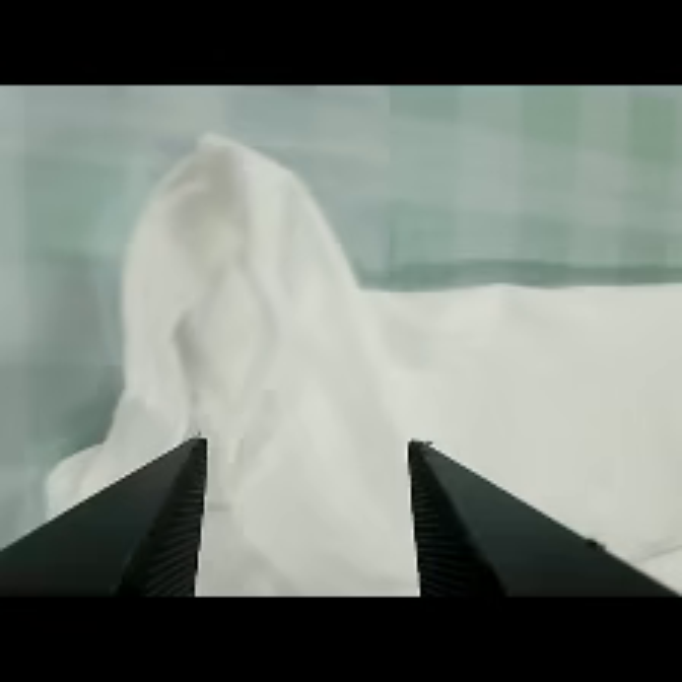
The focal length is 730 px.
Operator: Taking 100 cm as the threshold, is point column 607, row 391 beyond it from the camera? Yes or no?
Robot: no
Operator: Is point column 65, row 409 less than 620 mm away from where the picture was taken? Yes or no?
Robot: yes
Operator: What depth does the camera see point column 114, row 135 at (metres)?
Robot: 0.278
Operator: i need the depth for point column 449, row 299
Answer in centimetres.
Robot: 36.0
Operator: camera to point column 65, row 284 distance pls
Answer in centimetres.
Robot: 27.5
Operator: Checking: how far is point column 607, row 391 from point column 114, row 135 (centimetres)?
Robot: 30.1
